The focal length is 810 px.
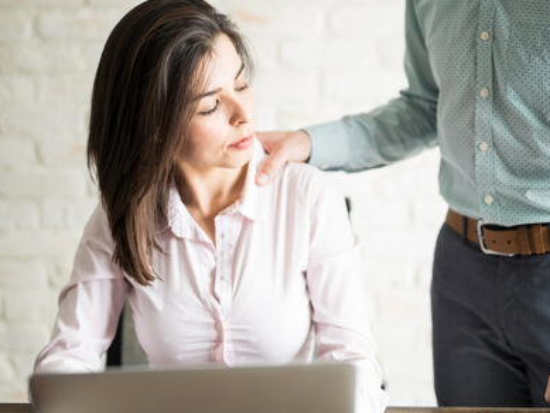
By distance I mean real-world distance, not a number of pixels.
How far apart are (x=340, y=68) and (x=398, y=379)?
94cm

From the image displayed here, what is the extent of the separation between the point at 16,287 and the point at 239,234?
1.34 metres

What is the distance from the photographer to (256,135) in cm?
159

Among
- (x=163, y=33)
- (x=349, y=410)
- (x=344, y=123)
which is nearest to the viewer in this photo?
(x=349, y=410)

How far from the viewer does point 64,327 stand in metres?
1.35

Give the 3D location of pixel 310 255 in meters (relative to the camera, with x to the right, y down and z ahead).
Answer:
(0.06, 0.08, 1.39)

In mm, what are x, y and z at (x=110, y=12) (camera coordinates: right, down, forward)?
(-466, -554, 2324)

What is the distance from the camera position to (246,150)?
1.36 m

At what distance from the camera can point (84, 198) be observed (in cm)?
242

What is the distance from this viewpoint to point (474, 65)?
1445mm

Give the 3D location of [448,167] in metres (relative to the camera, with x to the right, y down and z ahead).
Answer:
(0.35, -0.08, 1.61)

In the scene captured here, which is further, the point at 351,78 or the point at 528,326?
the point at 351,78

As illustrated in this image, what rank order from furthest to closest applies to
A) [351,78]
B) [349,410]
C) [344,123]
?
[351,78] → [344,123] → [349,410]

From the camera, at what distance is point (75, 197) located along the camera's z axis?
242 centimetres

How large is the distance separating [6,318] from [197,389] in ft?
5.88

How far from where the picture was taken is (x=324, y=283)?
1.37m

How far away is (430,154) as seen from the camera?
7.51 ft

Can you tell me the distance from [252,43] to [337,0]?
265mm

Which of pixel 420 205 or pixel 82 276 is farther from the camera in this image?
pixel 420 205

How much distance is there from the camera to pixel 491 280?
147 centimetres

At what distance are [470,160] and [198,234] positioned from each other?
518mm

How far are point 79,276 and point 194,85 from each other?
380mm

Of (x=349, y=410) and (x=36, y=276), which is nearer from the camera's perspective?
(x=349, y=410)
